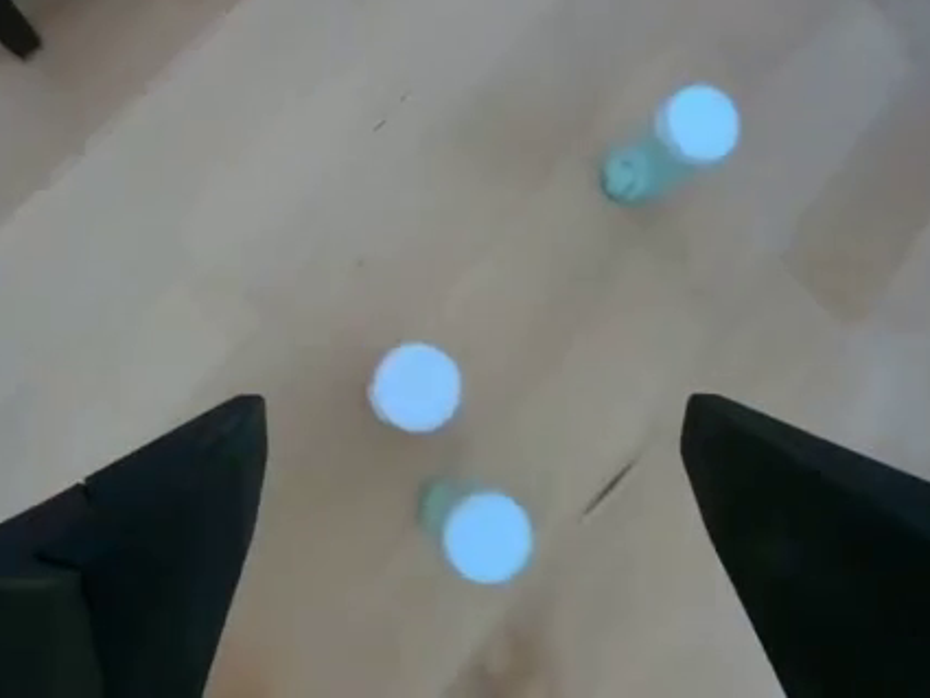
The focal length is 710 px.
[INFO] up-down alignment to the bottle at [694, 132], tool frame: 1.2 inches up.
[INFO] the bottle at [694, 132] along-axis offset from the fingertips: 5.8 inches.
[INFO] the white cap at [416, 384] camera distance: 8.4 inches.
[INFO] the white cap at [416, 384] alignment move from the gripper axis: 0.3 inches left and 1.5 inches down.
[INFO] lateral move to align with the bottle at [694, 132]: 3.4 inches right.
